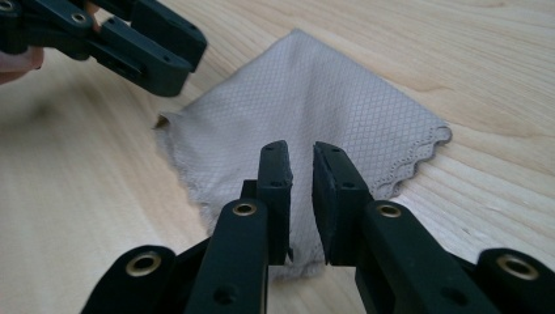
Pixel (144,165) sits deeper in the scene than pixel (553,172), by 42 millimetres.
Of pixel (68,55) and the cloth @ (308,111), the one sitting further away is the cloth @ (308,111).
As for pixel (62,199) and pixel (371,35), the farther away is pixel (371,35).
The camera is separated from pixel (309,76) by 183 millimetres.
The 3D distance between pixel (144,165) and the cloth @ (308,111) comes to 104 millimetres.
Looking through the camera, pixel (117,149) is about 183 millimetres away.
From pixel (68,55) to pixel (553,172) it is 227 millimetres.
